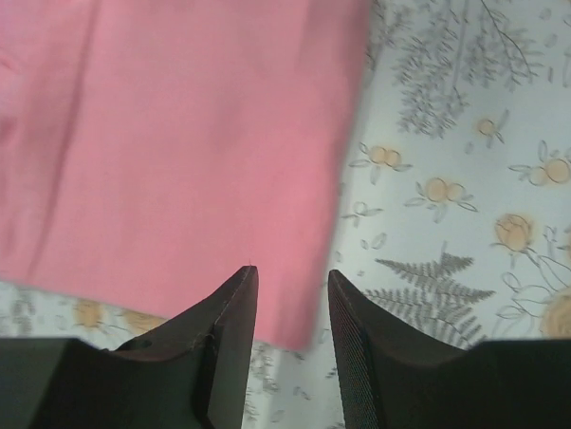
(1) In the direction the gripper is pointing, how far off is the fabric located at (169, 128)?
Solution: roughly 10.5 centimetres
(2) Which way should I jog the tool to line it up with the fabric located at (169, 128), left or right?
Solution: left
